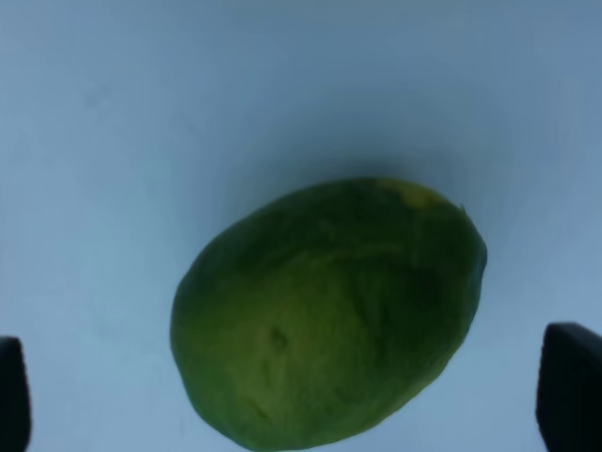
[INFO] the green fruit sideways correction (millimetres): 8 right
[INFO] the green fruit depth value (millimetres): 139
